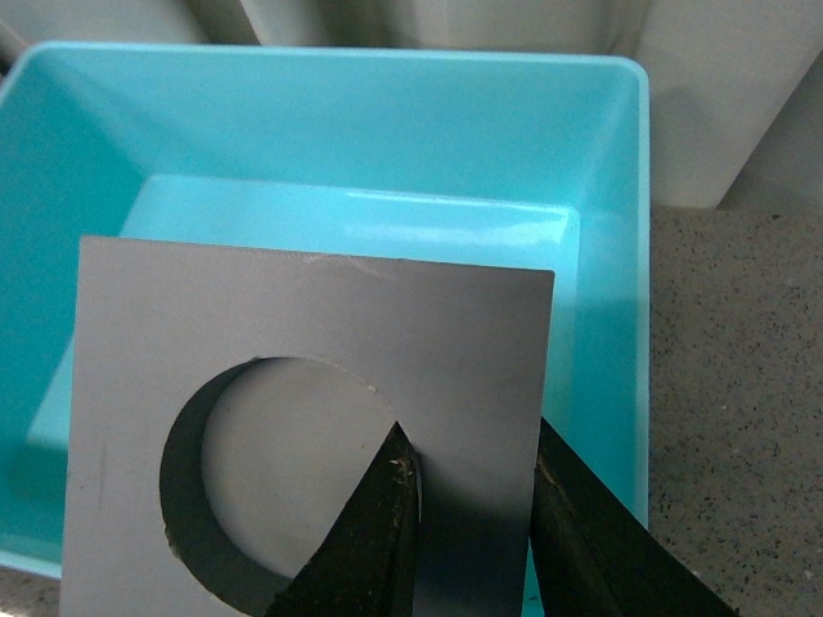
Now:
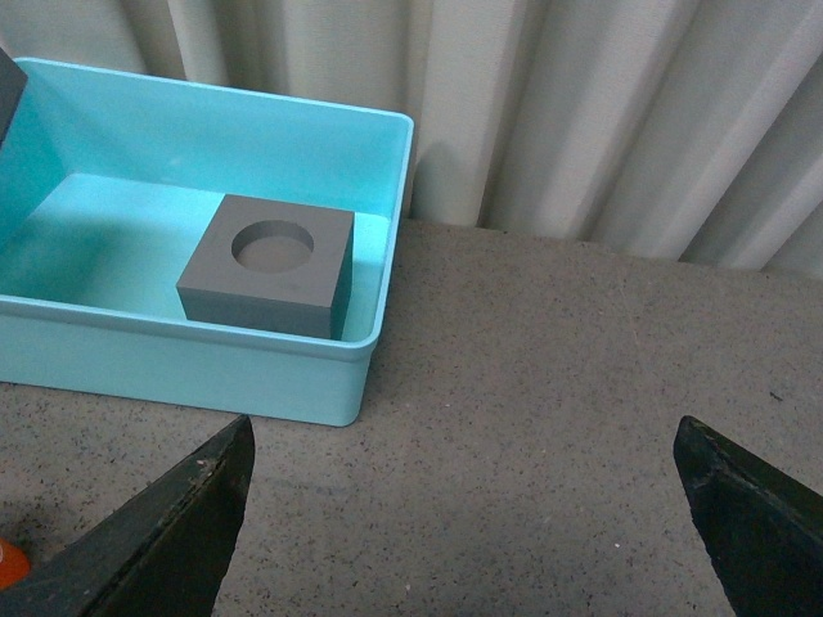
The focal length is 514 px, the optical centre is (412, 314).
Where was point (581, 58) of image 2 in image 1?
out of view
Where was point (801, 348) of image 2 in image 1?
out of view
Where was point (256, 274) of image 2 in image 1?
hidden
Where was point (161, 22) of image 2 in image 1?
out of view
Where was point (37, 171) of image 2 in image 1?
[109, 191]
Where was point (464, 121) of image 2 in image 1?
[751, 56]
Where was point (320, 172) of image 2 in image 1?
[477, 155]
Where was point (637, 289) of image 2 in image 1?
out of view
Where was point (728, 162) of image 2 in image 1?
out of view
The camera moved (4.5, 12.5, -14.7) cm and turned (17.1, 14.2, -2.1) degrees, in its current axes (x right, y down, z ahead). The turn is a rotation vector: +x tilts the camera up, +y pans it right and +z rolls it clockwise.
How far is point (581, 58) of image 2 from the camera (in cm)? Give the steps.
Match in image 1: out of view, so can't triangulate
Estimated depth ≈ 39.5 cm
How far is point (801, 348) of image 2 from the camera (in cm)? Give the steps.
Match in image 1: out of view, so can't triangulate
Estimated depth ≈ 43.5 cm
